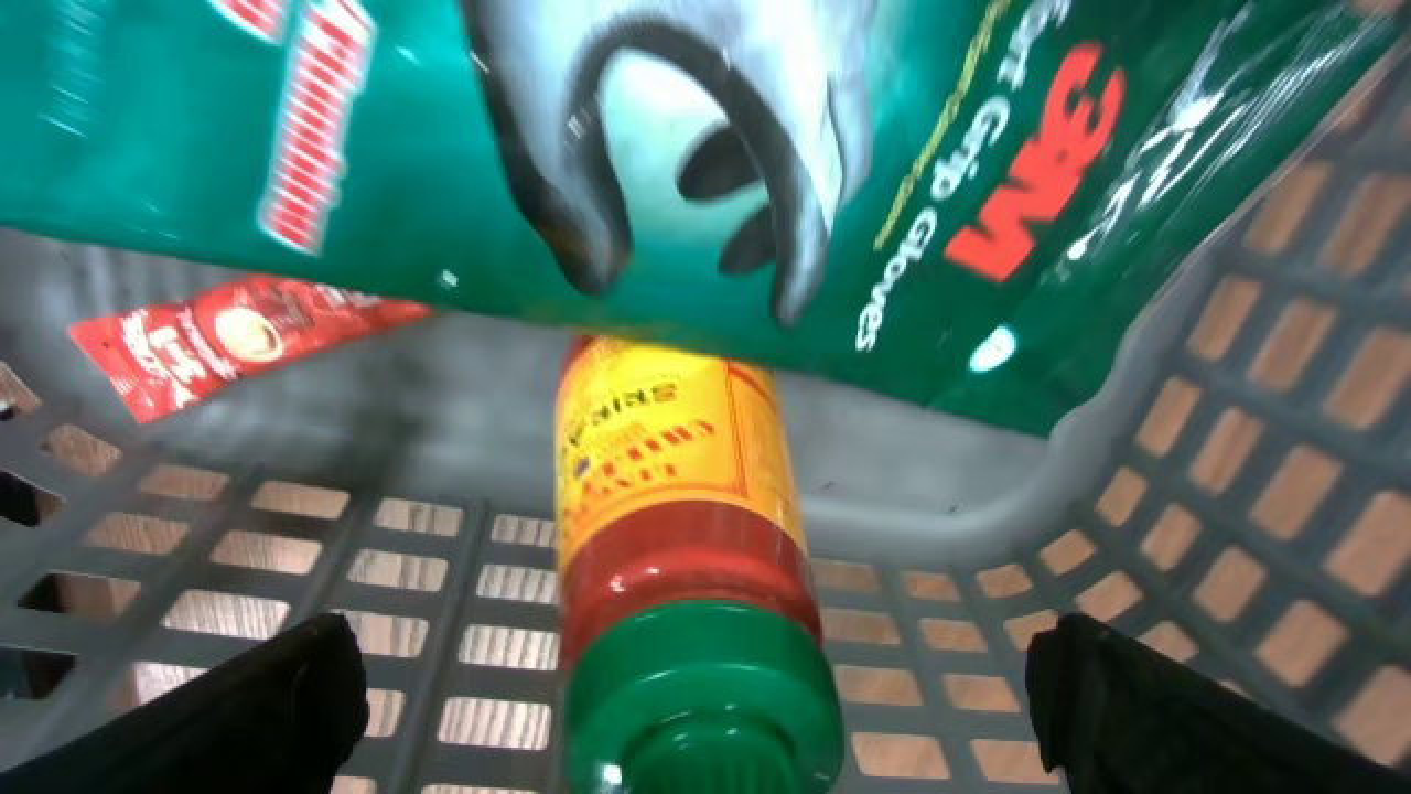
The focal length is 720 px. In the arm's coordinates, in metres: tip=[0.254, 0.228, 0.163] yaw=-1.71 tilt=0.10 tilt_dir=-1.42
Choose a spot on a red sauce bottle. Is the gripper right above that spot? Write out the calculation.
Red sauce bottle: at (677, 499)
Where the gripper would land: (701, 649)
Error right in the image ≈ -0.002 m
Error up in the image ≈ 0.005 m
Image right, in the arm's axes = (cos(yaw), sin(yaw)) = (cos(-1.71), sin(-1.71)) = (-0.139, -0.990)
Image up, in the arm's axes = (-sin(yaw), cos(yaw)) = (0.990, -0.139)
Move = error right * image right + error up * image up = -0.002 * (-0.139, -0.990) + 0.005 * (0.990, -0.139) = (0.005, 0.001) m
Goal = tip + move = (0.254, 0.228) + (0.005, 0.001) = (0.259, 0.229) m
Distance to move = sqrt(0.005^2 + 0.001^2) = 0.005 m
Lined up (within 0.02 m)? 0.005 < 0.02, so yes
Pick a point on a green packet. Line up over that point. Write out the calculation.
Green packet: at (885, 195)
Where the gripper would land: (701, 649)
Error right in the image ≈ 0.048 m
Error up in the image ≈ 0.046 m
Image right, in the arm's axes = (cos(yaw), sin(yaw)) = (cos(-1.71), sin(-1.71)) = (-0.139, -0.990)
Image up, in the arm's axes = (-sin(yaw), cos(yaw)) = (0.990, -0.139)
Move = error right * image right + error up * image up = 0.048 * (-0.139, -0.990) + 0.046 * (0.990, -0.139) = (0.039, -0.054) m
Goal = tip + move = (0.254, 0.228) + (0.039, -0.054) = (0.293, 0.174) m
Distance to move = sqrt(0.039^2 + (-0.054)^2) = 0.067 m
Already lined up (within 0.02 m)? 0.067 >= 0.02, so no
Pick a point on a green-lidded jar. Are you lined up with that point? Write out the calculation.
Green-lidded jar: at (702, 695)
Where the gripper would land: (701, 649)
Error right in the image ≈ 0.000 m
Error up in the image ≈ -0.004 m
Image right, in the arm's axes = (cos(yaw), sin(yaw)) = (cos(-1.71), sin(-1.71)) = (-0.139, -0.990)
Image up, in the arm's axes = (-sin(yaw), cos(yaw)) = (0.990, -0.139)
Move = error right * image right + error up * image up = 0.000 * (-0.139, -0.990) + (-0.004) * (0.990, -0.139) = (-0.004, 0.001) m
Goal = tip + move = (0.254, 0.228) + (-0.004, 0.001) = (0.250, 0.229) m
Distance to move = sqrt((-0.004)^2 + 0.001^2) = 0.004 m
Lined up (within 0.02 m)? 0.004 < 0.02, so yes
